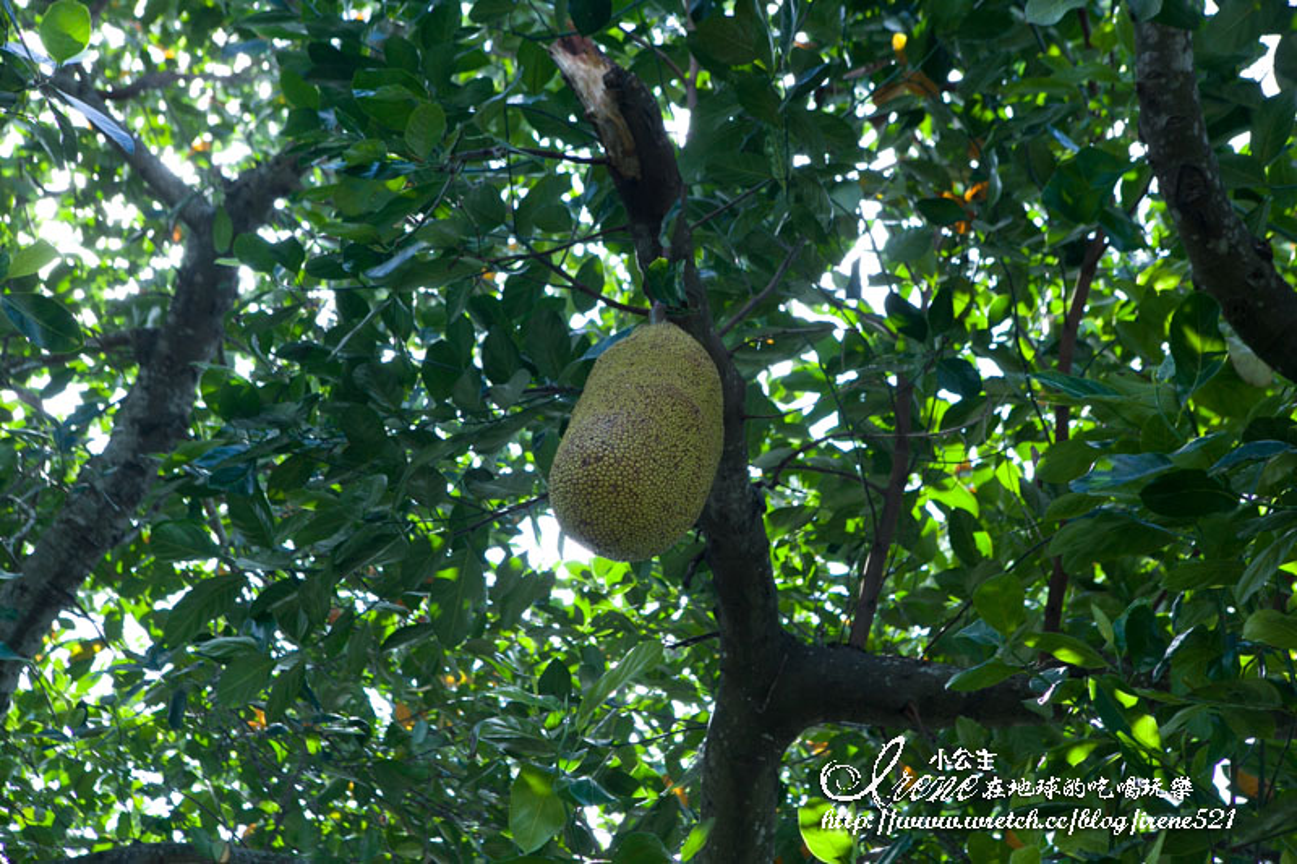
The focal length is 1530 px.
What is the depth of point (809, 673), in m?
2.636
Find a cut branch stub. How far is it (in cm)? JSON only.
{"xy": [624, 138], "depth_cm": 238.2}
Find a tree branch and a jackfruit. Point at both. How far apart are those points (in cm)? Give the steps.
Tree branch: pixel (884, 524), depth ≈ 280.5 cm
Jackfruit: pixel (639, 446), depth ≈ 217.7 cm
Difference across the image ≈ 47.1 cm
Depth difference = 280.5 − 217.7 = 62.8 cm
Total distance = √(difference across the image² + depth difference²) = √(47.1² + 62.8²) = 78.5 cm
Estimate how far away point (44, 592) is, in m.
3.638
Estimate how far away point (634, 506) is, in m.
2.175
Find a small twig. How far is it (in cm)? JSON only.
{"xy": [1065, 410], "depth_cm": 269.3}
